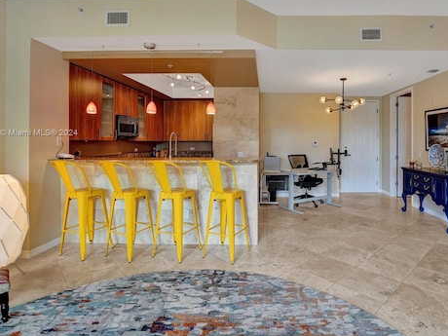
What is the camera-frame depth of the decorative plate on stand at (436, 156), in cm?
441.0
